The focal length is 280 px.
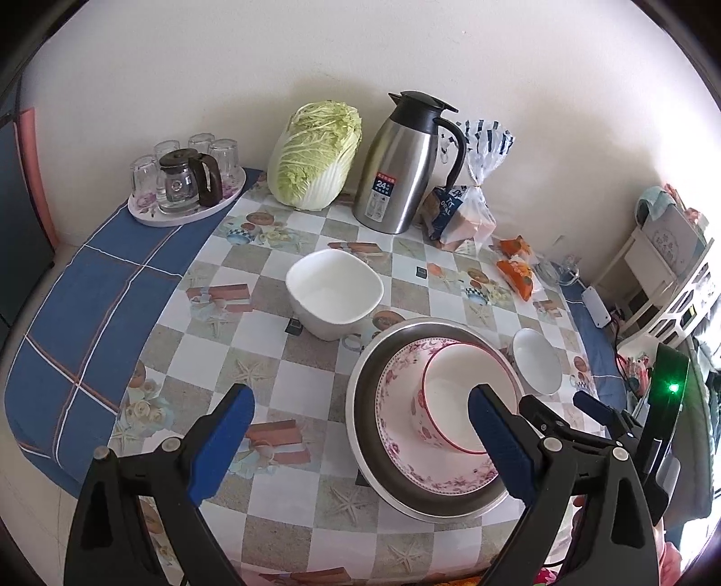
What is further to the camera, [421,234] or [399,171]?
[421,234]

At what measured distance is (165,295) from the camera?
32.0 centimetres

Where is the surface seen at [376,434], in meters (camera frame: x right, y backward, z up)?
(0.016, -0.232, -0.113)

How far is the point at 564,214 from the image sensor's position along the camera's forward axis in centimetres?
56.5

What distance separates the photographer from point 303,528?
0.204 metres

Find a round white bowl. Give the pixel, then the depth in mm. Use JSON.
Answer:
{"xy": [536, 361], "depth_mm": 378}

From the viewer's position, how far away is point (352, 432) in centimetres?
22.5

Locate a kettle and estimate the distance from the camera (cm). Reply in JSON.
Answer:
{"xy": [185, 185], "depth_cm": 38.6}

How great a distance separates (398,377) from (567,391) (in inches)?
14.46

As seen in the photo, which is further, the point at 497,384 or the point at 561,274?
the point at 561,274

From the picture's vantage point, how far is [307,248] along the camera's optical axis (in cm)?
44.1

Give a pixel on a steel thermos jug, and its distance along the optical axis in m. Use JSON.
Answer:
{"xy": [406, 167], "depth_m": 0.425}

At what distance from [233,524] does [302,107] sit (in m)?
0.575

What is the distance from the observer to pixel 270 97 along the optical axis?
0.433m

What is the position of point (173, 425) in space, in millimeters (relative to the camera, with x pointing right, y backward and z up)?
(-201, -229, -125)

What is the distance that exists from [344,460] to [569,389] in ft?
1.416

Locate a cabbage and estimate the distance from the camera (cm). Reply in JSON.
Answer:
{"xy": [316, 158], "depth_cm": 39.3}

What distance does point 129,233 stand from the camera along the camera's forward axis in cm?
36.5

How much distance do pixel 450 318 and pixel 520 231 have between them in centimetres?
42.1

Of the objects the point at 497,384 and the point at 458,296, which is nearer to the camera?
the point at 497,384

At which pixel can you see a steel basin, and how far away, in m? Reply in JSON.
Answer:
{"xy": [361, 406], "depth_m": 0.246}

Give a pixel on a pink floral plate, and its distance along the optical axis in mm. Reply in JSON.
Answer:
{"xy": [397, 433], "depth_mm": 257}

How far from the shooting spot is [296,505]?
0.219 m
